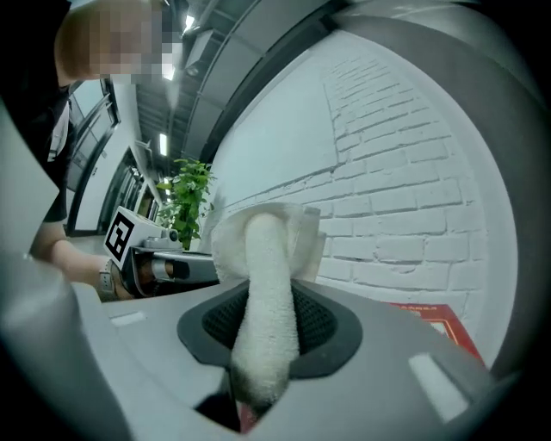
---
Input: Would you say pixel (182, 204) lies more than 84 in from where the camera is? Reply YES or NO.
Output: NO
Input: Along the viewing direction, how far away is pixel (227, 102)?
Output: 71.1 in
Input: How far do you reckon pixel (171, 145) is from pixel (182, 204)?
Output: 133.6 in
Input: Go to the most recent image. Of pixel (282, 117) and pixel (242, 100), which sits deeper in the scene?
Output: pixel (242, 100)
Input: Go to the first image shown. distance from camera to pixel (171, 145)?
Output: 116.6 in
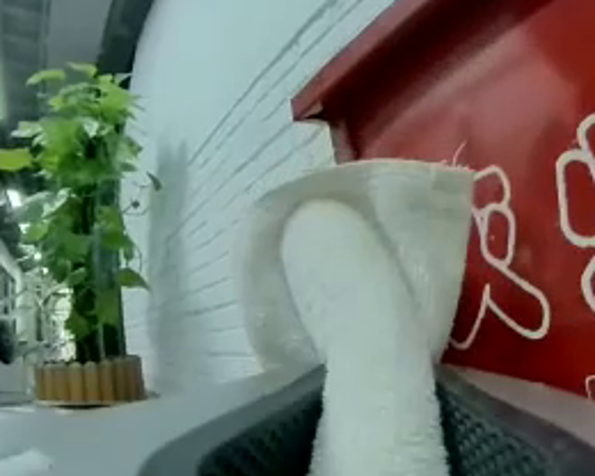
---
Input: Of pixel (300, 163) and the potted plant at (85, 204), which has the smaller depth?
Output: pixel (300, 163)
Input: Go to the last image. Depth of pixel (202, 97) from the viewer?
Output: 45.4 in
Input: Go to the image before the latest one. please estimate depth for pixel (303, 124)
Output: 24.5 in
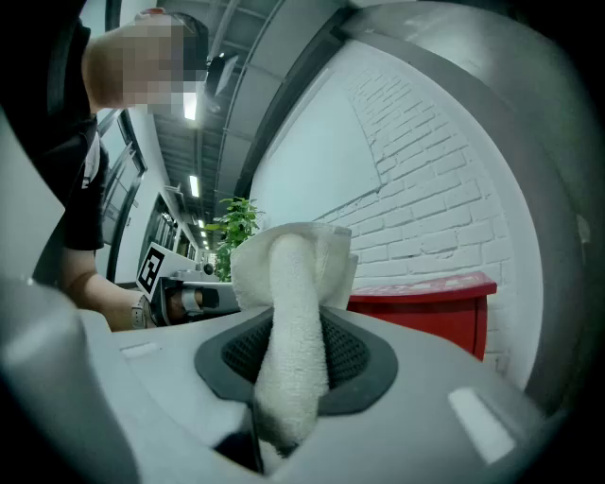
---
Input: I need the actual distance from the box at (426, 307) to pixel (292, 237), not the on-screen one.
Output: 11.4 in
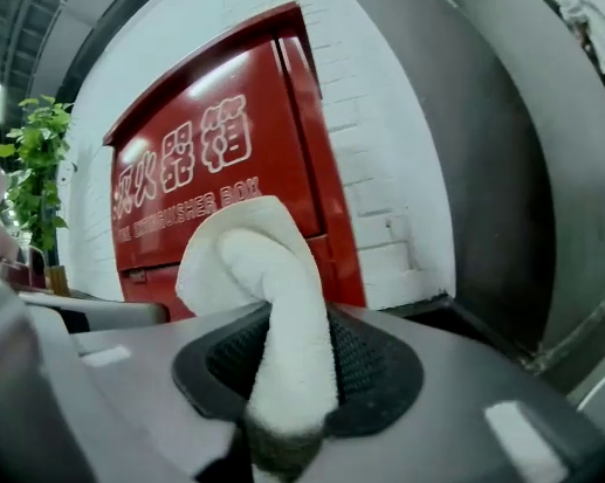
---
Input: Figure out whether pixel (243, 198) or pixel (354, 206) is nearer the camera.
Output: pixel (243, 198)
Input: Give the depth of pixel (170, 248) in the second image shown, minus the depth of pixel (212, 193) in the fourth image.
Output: 50.1 in
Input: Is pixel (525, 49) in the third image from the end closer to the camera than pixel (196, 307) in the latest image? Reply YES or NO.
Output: YES
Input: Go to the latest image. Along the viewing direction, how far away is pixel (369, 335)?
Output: 2.7 in
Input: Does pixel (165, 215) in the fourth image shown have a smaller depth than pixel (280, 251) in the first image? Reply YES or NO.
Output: NO
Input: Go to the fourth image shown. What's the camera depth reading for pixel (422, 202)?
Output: 11.7 in
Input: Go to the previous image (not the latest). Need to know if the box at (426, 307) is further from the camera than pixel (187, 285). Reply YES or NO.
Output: YES
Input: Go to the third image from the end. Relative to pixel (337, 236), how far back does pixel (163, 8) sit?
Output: 77.9 in
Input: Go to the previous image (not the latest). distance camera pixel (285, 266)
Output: 4.1 in
